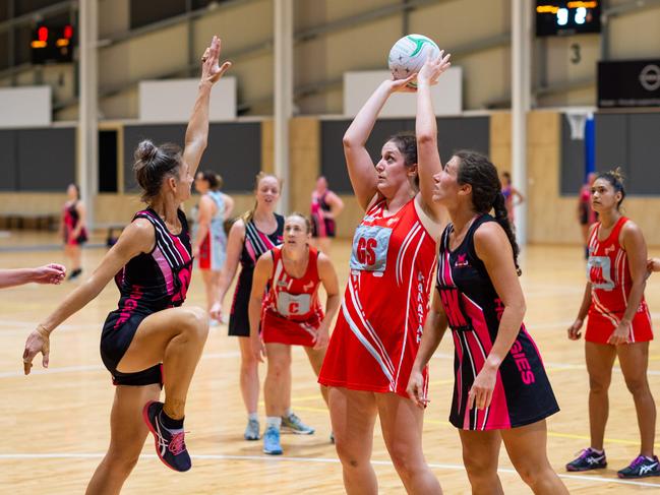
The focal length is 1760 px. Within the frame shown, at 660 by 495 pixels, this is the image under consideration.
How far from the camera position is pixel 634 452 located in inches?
468

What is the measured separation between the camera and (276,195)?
13.5 m

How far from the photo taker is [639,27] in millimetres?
41731

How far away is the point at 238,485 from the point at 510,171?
34072 mm

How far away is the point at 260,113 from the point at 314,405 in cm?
3624

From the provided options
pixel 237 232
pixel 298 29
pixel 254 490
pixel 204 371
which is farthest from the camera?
pixel 298 29

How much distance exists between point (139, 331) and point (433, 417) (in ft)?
20.6

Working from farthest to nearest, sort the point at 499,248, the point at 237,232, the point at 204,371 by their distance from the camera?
1. the point at 204,371
2. the point at 237,232
3. the point at 499,248

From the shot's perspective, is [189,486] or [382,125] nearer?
[189,486]

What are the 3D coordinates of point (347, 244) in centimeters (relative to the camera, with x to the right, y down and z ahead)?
(45, -8, 4562)

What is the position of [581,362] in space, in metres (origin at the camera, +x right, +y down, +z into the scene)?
(2.55, 1.17, 17.89)

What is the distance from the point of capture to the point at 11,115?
55.5m

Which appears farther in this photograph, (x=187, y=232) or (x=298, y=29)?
(x=298, y=29)

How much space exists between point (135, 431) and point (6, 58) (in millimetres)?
50040

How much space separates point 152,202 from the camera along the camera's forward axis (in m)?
8.18

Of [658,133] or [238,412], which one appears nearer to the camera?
[238,412]

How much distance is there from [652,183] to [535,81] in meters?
4.08

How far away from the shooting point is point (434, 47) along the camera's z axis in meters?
8.94

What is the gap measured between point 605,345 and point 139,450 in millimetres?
4096

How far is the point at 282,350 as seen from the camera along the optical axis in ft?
40.9

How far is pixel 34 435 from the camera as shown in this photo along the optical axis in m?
12.8

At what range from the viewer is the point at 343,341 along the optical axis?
322 inches

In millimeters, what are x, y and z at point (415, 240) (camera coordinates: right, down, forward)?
(392, -33, 8069)
